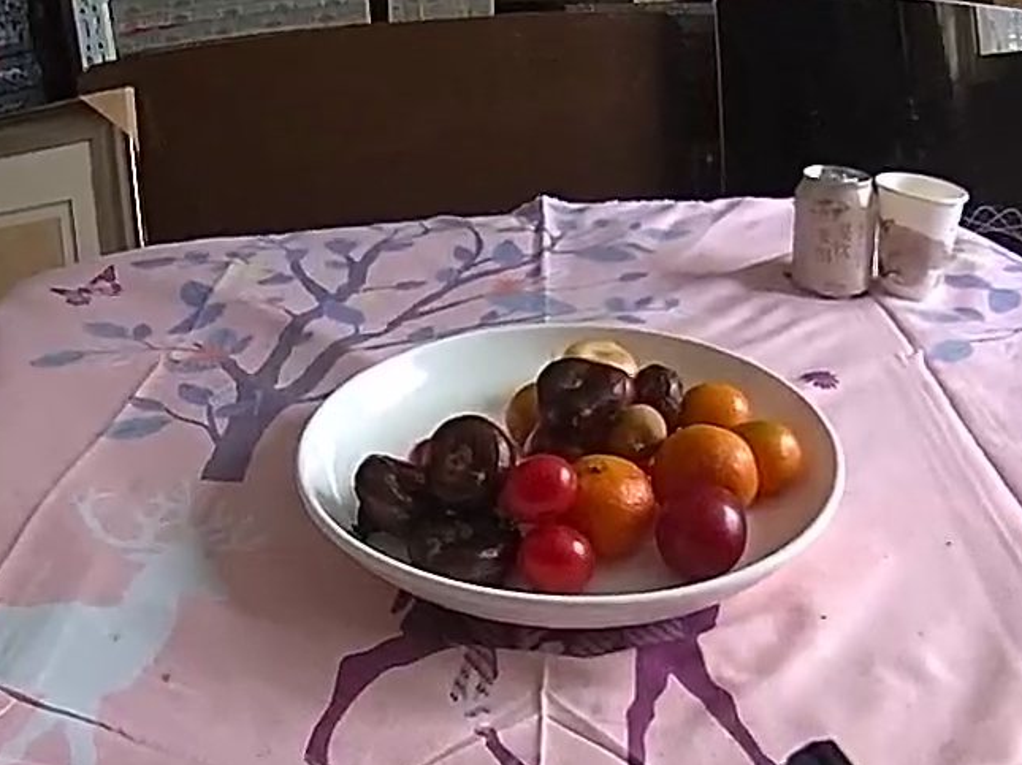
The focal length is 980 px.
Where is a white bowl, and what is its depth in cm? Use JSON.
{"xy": [469, 374], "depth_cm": 54.0}
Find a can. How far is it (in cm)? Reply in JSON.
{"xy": [831, 209], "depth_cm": 63.2}
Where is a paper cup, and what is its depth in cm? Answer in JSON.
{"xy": [919, 209], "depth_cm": 60.9}
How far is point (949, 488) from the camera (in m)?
0.436
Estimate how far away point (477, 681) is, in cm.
36.1
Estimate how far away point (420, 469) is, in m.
0.425
